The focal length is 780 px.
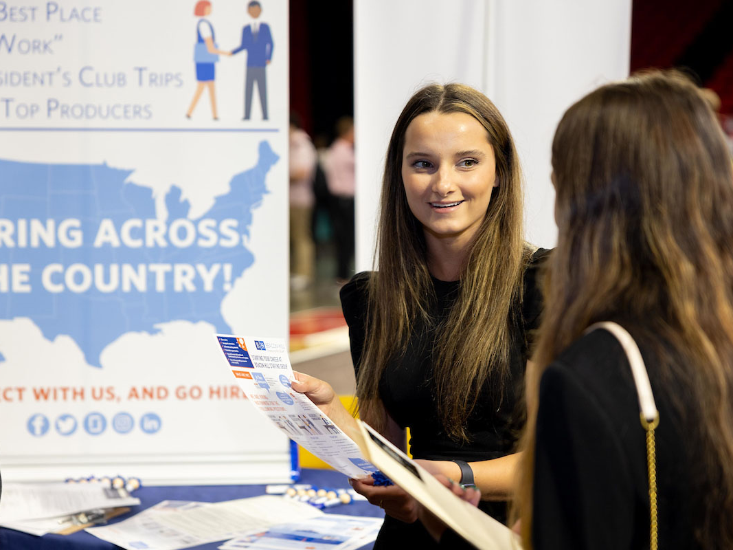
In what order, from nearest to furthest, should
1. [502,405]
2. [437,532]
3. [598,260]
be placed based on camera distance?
[598,260] → [437,532] → [502,405]

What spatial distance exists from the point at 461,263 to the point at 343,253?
886 cm

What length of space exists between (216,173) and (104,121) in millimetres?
374

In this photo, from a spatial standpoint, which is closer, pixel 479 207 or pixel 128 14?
pixel 479 207

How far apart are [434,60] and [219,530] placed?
1496mm

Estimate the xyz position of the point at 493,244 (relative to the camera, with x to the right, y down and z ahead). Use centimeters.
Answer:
(27, -7, 169)

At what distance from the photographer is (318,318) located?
26.6ft

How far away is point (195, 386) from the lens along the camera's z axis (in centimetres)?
246

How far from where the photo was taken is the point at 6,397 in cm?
242

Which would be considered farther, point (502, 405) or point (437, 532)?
point (502, 405)

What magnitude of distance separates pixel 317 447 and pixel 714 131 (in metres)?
0.83

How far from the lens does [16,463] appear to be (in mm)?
2442

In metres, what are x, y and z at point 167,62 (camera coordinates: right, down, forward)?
(-0.61, -0.65, 2.41)

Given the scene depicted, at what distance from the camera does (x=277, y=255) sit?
2.46 m

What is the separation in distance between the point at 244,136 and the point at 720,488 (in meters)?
1.87

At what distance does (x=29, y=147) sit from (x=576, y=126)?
1.97 metres

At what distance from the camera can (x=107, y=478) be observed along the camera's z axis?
2278 millimetres

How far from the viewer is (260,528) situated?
1916 millimetres

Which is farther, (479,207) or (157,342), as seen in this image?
(157,342)

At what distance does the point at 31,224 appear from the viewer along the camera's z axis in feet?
7.93

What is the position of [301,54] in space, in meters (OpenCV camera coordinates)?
(-1.18, -4.04, 14.38)

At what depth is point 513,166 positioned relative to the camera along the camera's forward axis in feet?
5.68

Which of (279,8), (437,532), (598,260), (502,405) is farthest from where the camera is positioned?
(279,8)
